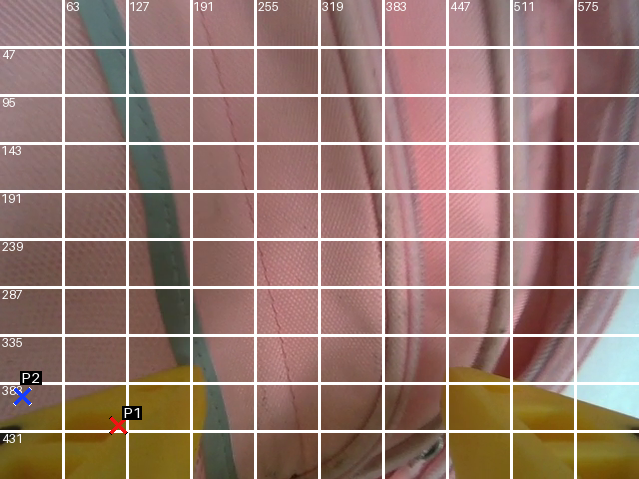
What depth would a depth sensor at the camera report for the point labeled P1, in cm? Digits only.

7

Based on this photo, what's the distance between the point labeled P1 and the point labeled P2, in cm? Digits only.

4

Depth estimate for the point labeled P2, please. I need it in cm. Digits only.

9

